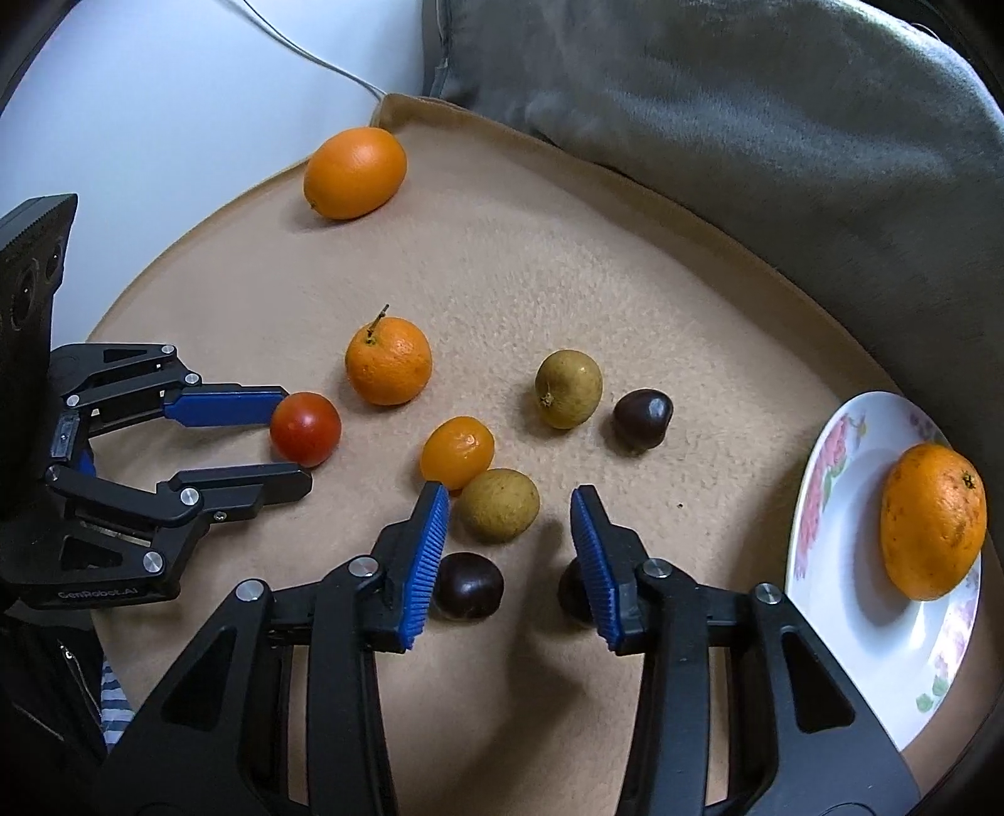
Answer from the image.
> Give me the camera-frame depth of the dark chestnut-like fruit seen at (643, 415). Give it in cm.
Around 13.5 centimeters
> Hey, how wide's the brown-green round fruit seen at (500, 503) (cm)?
Around 2.6 centimeters
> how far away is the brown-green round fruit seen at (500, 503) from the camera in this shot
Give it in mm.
Around 120 millimeters
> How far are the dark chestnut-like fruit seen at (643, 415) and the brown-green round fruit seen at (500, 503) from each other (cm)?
Around 6.1 centimeters
